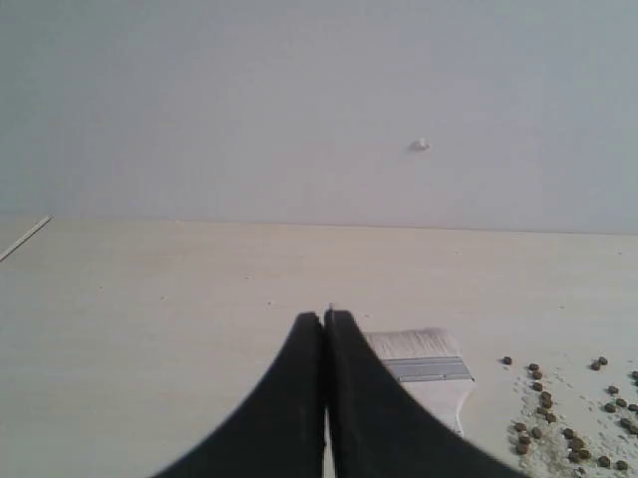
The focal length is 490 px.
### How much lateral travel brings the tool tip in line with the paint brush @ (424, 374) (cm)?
Right 9.1cm.

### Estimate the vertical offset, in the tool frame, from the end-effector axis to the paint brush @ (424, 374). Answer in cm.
Down 20.8cm.

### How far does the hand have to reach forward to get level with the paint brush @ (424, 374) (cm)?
25.3cm.

